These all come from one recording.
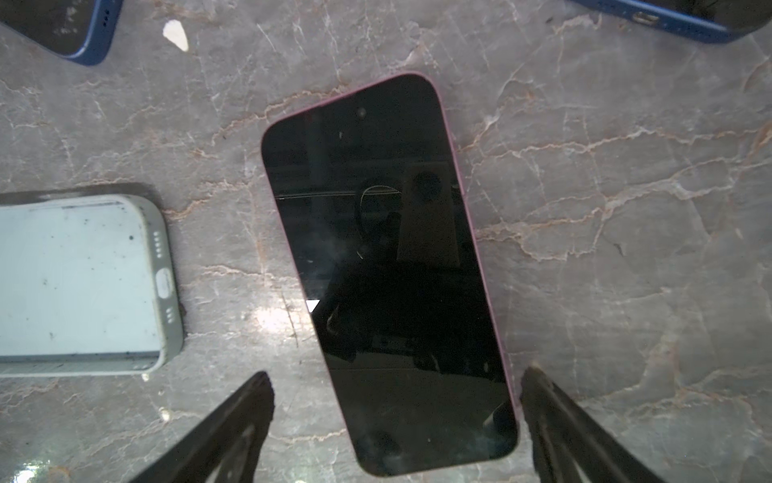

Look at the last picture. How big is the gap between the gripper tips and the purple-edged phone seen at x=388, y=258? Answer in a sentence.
The distance separating the purple-edged phone seen at x=388, y=258 from the fingertips is 4.2 cm.
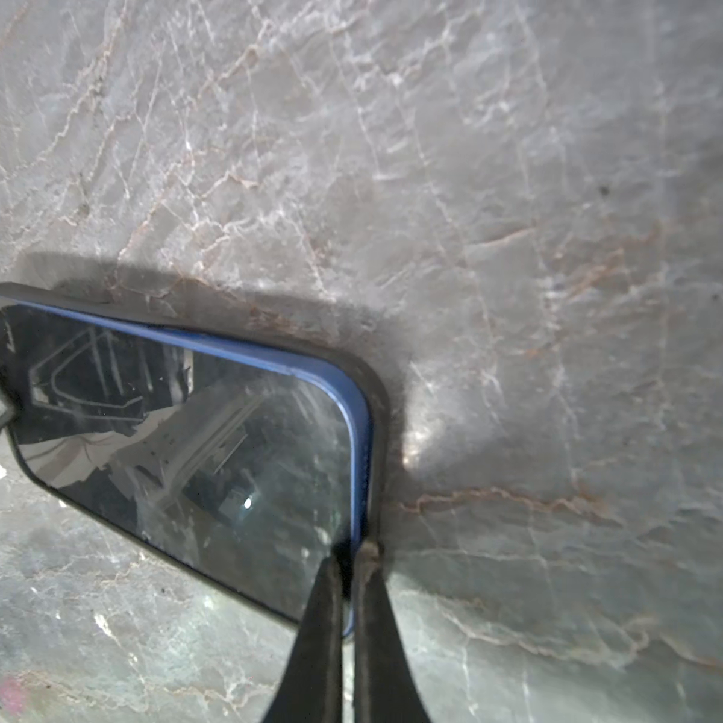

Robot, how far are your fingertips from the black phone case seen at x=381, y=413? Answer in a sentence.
The distance from the fingertips to the black phone case seen at x=381, y=413 is 3.7 cm.
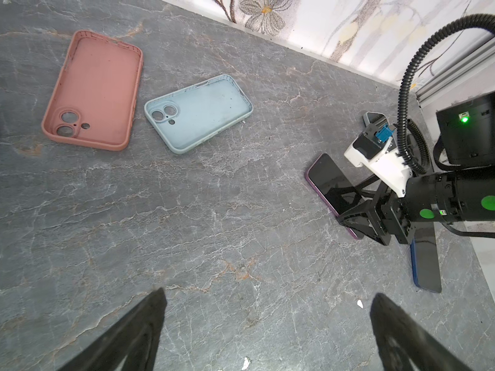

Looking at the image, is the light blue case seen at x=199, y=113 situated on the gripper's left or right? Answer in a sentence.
In this image, the light blue case seen at x=199, y=113 sits on the gripper's left.
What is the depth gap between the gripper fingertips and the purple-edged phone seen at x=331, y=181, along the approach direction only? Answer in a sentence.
Counting only the direction the gripper points, the purple-edged phone seen at x=331, y=181 is ahead of the jaw tips by 26.8 cm.
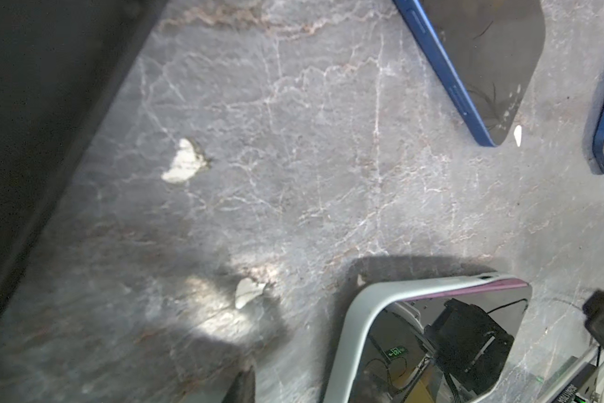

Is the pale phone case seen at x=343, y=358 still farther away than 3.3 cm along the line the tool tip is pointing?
Nope
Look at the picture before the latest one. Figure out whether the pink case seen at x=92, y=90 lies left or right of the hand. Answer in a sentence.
The lateral correction needed for the pink case seen at x=92, y=90 is to the left.
